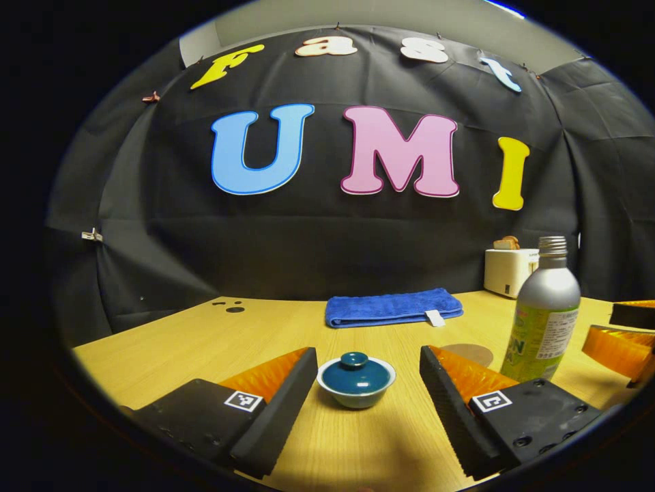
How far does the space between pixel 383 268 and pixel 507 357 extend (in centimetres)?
54.5

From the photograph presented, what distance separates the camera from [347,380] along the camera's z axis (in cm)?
16.5

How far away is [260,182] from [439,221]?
0.56m

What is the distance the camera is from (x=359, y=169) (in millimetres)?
592

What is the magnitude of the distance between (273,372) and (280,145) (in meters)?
0.63

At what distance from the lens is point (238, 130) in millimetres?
564

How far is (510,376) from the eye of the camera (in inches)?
4.06

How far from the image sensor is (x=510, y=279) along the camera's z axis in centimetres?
50.4

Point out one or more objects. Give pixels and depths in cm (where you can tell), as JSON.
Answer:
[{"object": "table", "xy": [220, 342], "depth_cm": 35.5}, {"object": "uncapped silver water bottle", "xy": [543, 314]}, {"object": "folded blue towel", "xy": [391, 305], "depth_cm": 52.2}, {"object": "round brown coaster", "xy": [470, 353], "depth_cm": 24.2}, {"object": "dark teal knobbed lid", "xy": [355, 378], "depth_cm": 16.7}]

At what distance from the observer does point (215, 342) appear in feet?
1.15

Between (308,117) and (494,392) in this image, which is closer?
(494,392)

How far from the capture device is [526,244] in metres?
0.61

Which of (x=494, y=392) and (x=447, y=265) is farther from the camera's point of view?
(x=447, y=265)

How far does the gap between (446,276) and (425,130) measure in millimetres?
561

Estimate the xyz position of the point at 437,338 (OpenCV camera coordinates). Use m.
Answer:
(0.196, 0.198, 0.340)

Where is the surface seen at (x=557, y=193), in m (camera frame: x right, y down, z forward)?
(0.939, -0.276, 0.513)

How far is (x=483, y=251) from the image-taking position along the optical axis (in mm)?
650

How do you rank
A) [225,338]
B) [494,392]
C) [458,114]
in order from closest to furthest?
[494,392], [225,338], [458,114]
